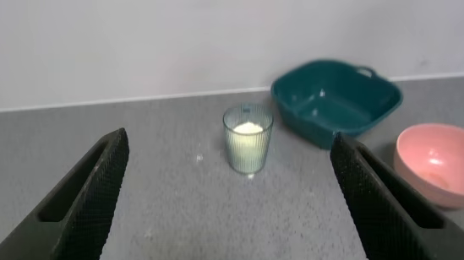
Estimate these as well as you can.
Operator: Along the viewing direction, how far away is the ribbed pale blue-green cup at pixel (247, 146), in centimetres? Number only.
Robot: 45.8
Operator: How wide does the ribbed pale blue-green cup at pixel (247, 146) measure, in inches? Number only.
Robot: 2.9
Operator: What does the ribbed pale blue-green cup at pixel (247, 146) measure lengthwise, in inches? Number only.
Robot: 5.0
